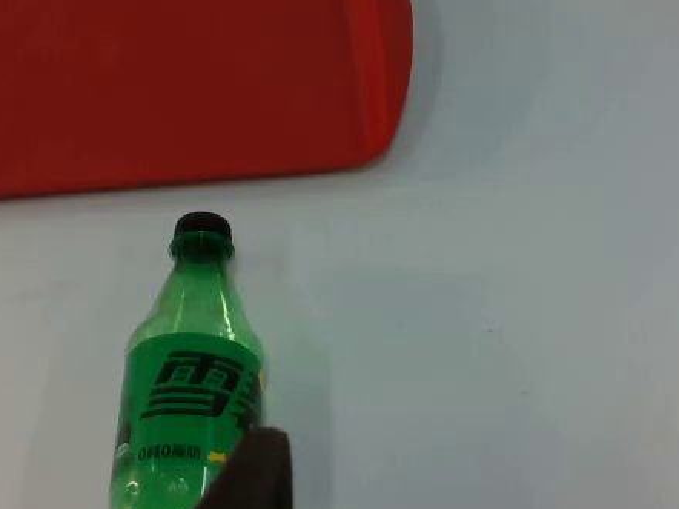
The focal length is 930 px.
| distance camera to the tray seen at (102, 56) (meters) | 0.60 |
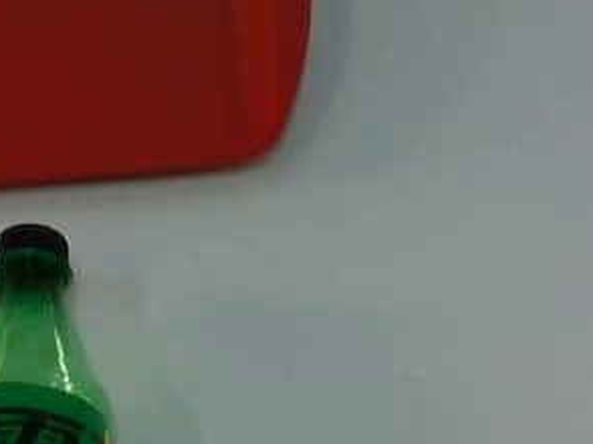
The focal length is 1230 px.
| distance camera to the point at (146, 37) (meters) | 0.58 |
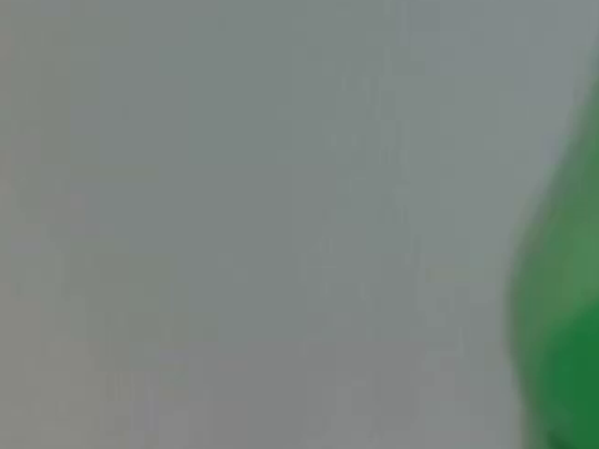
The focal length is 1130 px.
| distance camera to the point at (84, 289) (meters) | 0.21 |
